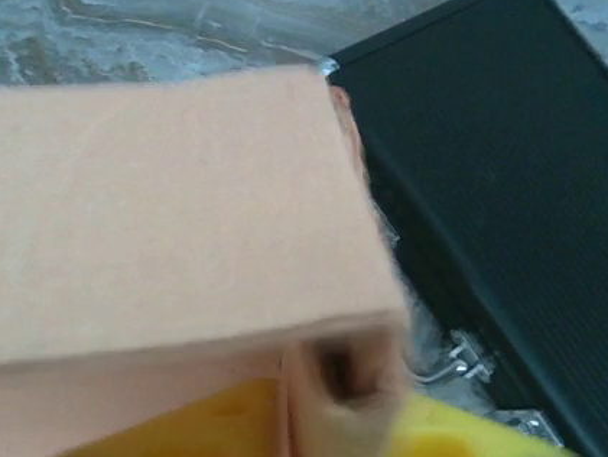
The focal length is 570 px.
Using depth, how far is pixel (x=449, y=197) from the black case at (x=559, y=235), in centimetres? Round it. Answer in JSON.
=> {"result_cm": 7}
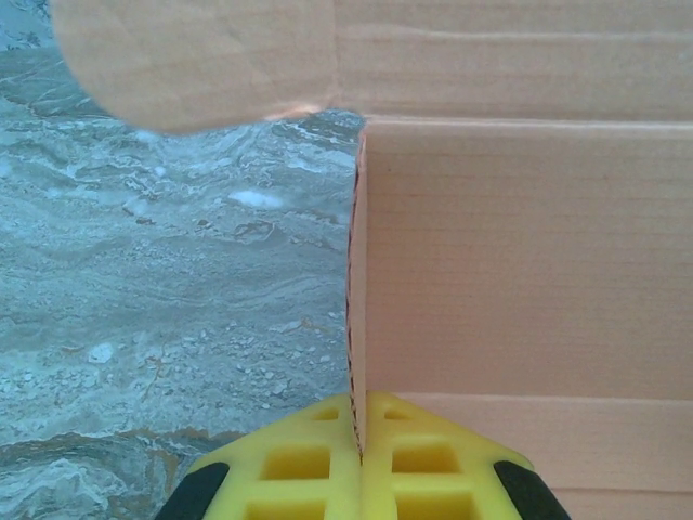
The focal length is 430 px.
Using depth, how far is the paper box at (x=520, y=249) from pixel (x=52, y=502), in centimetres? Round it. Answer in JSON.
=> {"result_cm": 18}
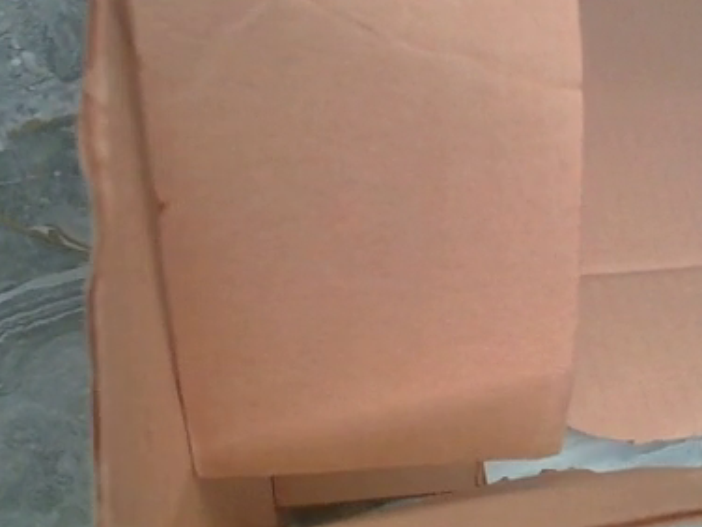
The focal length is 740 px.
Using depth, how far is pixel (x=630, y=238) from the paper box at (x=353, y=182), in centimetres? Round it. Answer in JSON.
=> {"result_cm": 12}
